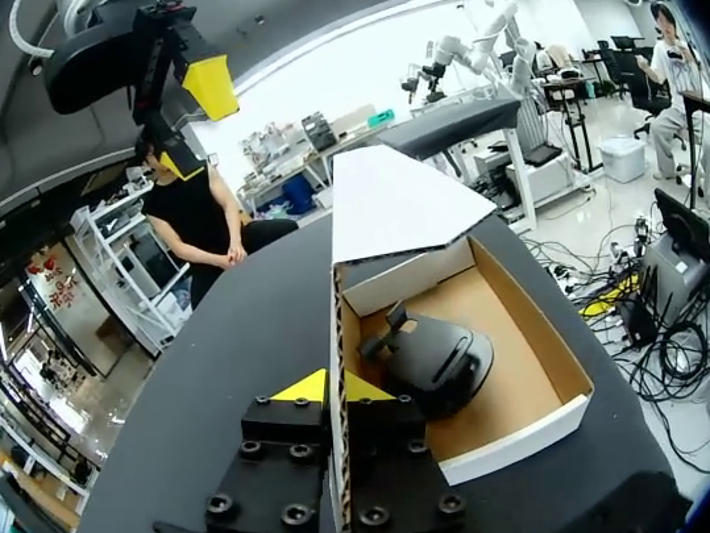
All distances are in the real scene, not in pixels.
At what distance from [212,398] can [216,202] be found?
1.26 m

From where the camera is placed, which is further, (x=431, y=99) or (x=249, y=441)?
(x=431, y=99)

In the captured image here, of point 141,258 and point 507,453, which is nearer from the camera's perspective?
point 507,453

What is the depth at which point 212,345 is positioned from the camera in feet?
1.35

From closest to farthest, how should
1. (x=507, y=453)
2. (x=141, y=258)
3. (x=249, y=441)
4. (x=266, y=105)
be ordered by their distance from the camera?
(x=249, y=441), (x=507, y=453), (x=141, y=258), (x=266, y=105)

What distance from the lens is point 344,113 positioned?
422.7cm

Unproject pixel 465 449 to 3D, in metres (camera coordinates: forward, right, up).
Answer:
(0.130, 0.068, -0.108)

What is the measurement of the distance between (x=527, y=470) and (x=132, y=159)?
5.25m

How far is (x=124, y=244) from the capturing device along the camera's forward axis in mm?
2302

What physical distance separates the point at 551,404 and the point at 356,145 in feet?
15.46

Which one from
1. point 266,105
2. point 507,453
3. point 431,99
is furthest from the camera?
point 266,105

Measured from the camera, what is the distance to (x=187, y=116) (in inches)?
148.22

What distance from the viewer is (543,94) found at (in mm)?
1326

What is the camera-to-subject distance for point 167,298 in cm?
259.5

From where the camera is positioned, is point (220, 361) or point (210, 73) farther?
point (220, 361)

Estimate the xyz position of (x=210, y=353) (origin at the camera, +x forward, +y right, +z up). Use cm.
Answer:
(39.0, -23.2, -14.0)

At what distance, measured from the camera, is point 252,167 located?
15.530ft

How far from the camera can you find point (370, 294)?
0.28m

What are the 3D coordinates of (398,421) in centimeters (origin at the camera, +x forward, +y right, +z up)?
(7.2, 1.3, -4.6)

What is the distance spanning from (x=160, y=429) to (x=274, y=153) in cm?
503.9

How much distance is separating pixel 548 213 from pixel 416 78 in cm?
134.1

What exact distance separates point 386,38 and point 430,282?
16.412ft

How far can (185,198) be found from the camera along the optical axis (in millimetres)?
1170
